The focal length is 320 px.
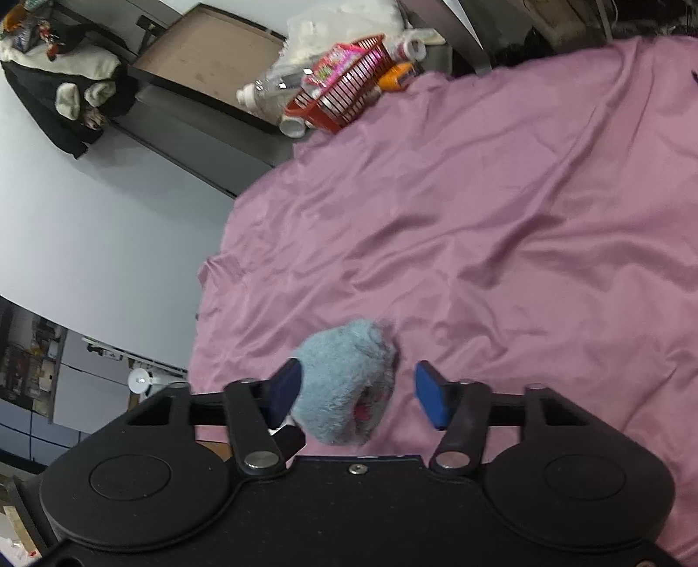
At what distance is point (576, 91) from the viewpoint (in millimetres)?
217

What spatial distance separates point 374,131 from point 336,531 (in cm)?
43.1

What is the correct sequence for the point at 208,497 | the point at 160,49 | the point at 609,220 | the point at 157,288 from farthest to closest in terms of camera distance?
the point at 157,288 > the point at 160,49 > the point at 609,220 > the point at 208,497

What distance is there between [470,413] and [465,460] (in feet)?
0.068

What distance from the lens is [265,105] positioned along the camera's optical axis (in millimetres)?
608

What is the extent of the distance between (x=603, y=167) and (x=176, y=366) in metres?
1.566

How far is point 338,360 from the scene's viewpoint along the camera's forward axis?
9.05 inches

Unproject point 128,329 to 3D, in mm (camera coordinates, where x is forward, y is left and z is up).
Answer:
(1130, 982, -178)

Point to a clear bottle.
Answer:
[271, 94]

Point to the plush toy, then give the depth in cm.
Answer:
[345,380], 22.1 cm

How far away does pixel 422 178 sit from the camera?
0.998 ft

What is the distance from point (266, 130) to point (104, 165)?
3.339 feet

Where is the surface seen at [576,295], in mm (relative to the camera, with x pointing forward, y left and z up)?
(183, -145, -5)

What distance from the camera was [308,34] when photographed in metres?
0.607

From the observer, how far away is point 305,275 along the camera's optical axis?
38.6cm

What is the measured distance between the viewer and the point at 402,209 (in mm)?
306

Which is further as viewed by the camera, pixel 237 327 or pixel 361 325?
pixel 237 327

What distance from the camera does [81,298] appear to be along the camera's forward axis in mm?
973

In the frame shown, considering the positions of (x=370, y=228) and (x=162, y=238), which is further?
(x=162, y=238)
